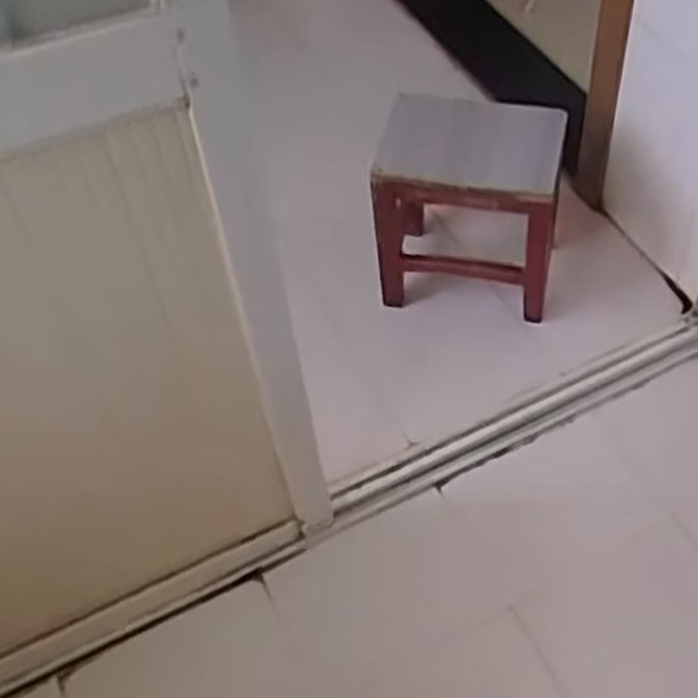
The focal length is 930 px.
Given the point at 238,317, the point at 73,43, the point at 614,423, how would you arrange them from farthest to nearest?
the point at 614,423, the point at 238,317, the point at 73,43

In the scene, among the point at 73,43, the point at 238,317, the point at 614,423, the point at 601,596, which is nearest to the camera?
the point at 73,43

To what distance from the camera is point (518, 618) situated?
1339 millimetres

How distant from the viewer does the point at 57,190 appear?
0.829 meters

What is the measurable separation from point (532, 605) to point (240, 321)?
0.655 metres

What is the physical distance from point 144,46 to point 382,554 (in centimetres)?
89.8

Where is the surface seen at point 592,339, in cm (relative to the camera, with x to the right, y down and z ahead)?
(44.0, -1.7, 164.3)

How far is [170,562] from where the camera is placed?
1.359 metres

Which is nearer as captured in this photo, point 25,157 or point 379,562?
point 25,157

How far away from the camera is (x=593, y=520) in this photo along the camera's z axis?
1.446 m

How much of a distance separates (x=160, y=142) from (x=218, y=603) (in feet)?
2.589

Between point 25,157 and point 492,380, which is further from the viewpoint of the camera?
point 492,380

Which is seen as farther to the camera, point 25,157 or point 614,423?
point 614,423

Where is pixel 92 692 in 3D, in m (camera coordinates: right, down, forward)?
(-0.360, 0.489, 1.398)

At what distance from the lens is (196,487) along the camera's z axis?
49.36 inches

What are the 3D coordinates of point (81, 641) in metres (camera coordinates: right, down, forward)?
(-0.366, 0.406, 1.361)

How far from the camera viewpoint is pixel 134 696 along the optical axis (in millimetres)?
1415

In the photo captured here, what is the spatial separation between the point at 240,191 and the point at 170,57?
652 millimetres

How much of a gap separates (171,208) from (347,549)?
2.338ft

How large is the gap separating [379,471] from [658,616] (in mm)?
478

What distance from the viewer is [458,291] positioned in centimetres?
163.4

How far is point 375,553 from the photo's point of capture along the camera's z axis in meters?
1.441

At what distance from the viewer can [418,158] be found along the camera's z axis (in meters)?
1.642
